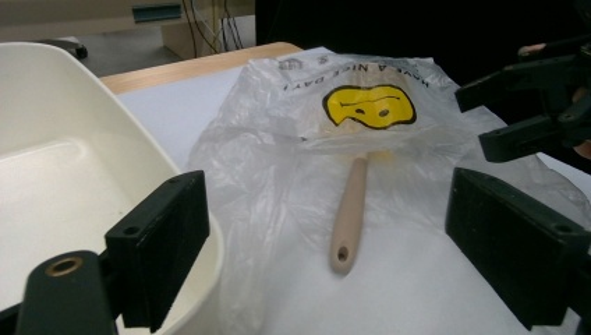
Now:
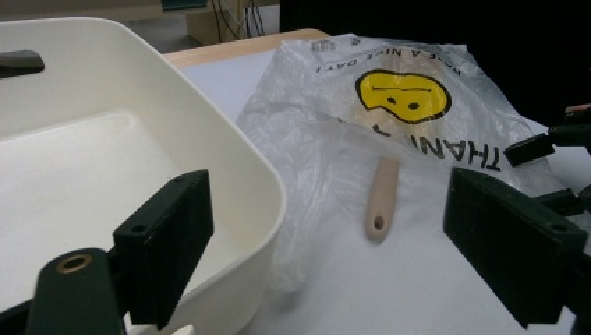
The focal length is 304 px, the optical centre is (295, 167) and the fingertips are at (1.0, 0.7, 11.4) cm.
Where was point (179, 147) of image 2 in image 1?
[129, 178]
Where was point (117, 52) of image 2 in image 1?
[61, 79]
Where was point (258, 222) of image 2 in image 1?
[205, 267]
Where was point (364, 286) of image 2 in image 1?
[327, 326]
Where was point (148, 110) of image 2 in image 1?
[97, 139]
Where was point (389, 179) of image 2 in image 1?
[355, 202]
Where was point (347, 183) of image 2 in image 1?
[312, 210]
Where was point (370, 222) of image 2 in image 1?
[334, 253]
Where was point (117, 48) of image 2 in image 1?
[61, 74]
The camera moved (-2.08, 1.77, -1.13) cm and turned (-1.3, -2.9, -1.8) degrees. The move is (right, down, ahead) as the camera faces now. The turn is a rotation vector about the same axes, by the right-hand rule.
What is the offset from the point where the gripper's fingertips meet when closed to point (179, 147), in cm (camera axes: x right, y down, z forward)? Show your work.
Same point in image 1: (129, 178)
Lens distortion: small
Corrected for the turn = (129, 178) rotated by (1.3, 2.9, 1.8) degrees = (148, 166)
Shift in x = 148 - 179 = -31 px
Pixels from centre = 148 - 295 = -147 px
Depth = (focal length · move right - pixels from centre · move ahead) / shift = (304 · (-2.08) - (-147) · (-1.13)) / (-31) = (-632.32 - 166.11) / (-31) = -798.43 / (-31) = 25.8 cm
Right of the camera = (x - centre x) · depth / focal length = (179 - 295) · 25.8 / 304 = -9.8 cm
Down from the camera = (y - centre y) · depth / focal length = (147 - 167) · 25.8 / 304 = -1.7 cm
Offset = (right, down, depth) - fingertips = (-9.8, -1.7, 25.8) - (1.0, 0.7, 11.4) = (-10.8, -2.4, 14.4) cm
Between the fingers? no
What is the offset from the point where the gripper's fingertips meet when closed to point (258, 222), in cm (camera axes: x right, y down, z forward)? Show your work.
Same point in image 1: (205, 267)
Lens distortion: small
Corrected for the turn = (205, 267) rotated by (1.3, 2.9, 1.8) degrees = (219, 256)
Shift in x = 219 - 258 = -39 px
Pixels from centre = 219 - 295 = -76 px
Depth = (focal length · move right - pixels from centre · move ahead) / shift = (304 · (-2.08) - (-76) · (-1.13)) / (-39) = (-632.32 - 85.88) / (-39) = -718.2 / (-39) = 18.4 cm
Right of the camera = (x - centre x) · depth / focal length = (258 - 295) · 18.4 / 304 = -2.2 cm
Down from the camera = (y - centre y) · depth / focal length = (222 - 167) · 18.4 / 304 = 3.3 cm
Offset = (right, down, depth) - fingertips = (-2.2, 3.3, 18.4) - (1.0, 0.7, 11.4) = (-3.2, 2.6, 7.0) cm
Between the fingers? no
